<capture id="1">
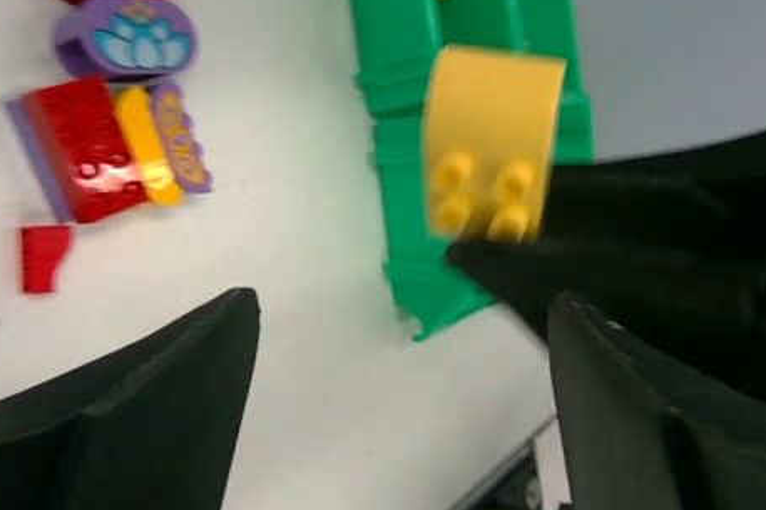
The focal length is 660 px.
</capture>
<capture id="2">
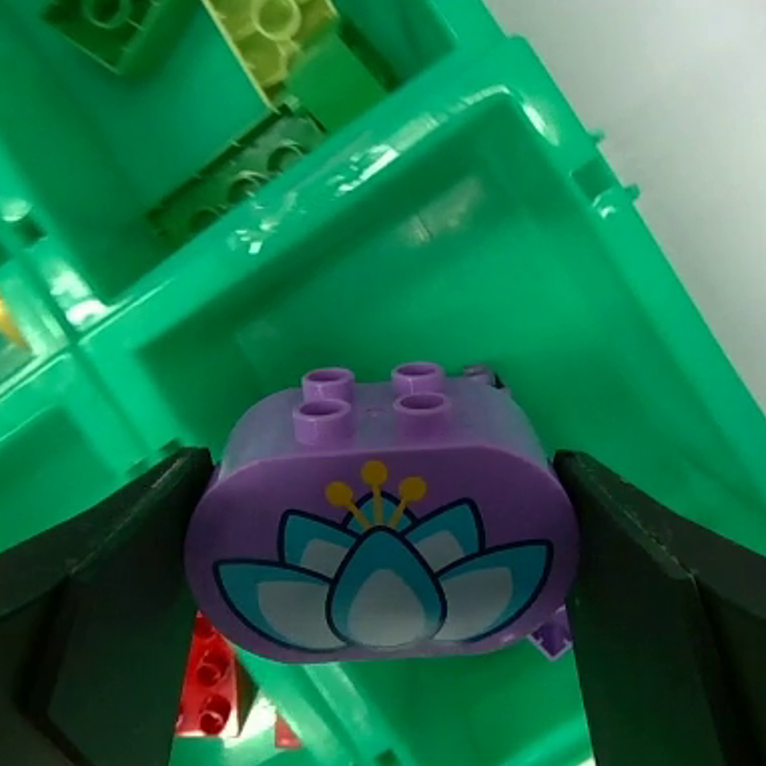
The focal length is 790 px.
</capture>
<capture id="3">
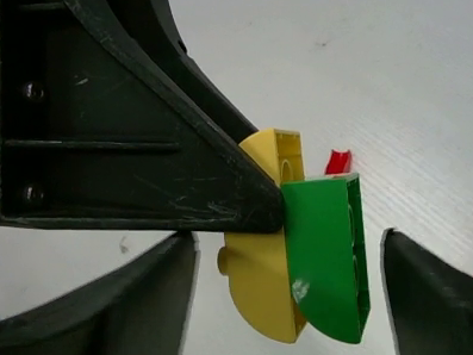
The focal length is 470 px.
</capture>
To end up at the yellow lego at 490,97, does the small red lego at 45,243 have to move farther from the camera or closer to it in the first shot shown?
closer

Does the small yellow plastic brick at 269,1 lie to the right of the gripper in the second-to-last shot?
No

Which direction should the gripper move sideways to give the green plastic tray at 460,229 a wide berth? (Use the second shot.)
left

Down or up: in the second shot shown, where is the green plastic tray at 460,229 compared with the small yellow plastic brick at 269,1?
down

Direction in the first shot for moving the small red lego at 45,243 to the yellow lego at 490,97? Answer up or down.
up

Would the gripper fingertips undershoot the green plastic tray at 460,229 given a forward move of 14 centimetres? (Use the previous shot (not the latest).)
No

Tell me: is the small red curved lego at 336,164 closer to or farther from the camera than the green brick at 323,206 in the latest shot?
farther

